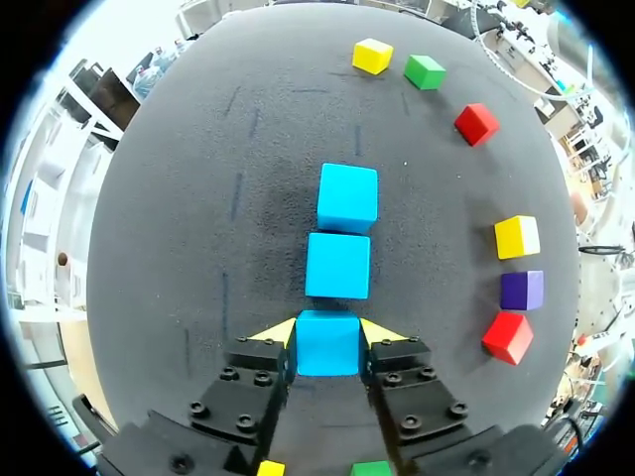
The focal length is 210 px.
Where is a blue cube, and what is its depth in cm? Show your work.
Location: (347, 198)
Endpoints: (318, 195), (377, 202)
Span in the image = sqrt((377 - 318)^2 + (202 - 195)^2) = 59 px
Physical span: about 3.0 cm
Distance from the camera = focal length * physical span / span in the image = 210 * 3.0 / 59 = 10.7 cm
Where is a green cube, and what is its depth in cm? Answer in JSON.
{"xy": [427, 76], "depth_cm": 13.9}
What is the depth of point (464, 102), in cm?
16.3
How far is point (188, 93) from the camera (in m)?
0.156
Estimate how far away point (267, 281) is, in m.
0.124
